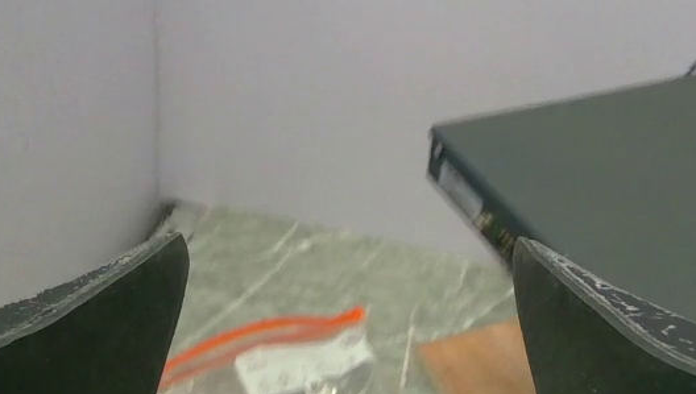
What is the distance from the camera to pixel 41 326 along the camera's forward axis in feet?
0.29

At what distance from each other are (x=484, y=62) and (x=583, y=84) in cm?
11.1

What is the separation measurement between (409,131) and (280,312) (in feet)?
0.84

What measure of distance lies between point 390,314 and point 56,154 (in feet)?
1.24

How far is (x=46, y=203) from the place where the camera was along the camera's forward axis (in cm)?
51.1

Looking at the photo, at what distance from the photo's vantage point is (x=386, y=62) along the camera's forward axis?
63.3 cm

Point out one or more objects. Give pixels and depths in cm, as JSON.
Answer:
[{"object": "bag", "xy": [276, 377], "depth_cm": 55.5}]

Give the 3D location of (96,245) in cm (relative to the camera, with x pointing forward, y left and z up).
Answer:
(61.9, 26.8, -5.2)

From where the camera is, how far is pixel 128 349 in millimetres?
117

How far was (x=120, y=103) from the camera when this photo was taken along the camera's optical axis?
0.61 metres

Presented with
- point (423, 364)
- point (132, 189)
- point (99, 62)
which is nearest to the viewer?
point (99, 62)

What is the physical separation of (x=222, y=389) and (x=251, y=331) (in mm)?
75

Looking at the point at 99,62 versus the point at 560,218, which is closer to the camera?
the point at 560,218

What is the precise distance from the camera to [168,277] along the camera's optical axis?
139 mm

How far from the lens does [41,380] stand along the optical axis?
8.7cm

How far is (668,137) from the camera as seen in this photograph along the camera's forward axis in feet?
1.27

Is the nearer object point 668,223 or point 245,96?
point 668,223

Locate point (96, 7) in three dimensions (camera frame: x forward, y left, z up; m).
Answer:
(0.525, 0.230, 0.174)
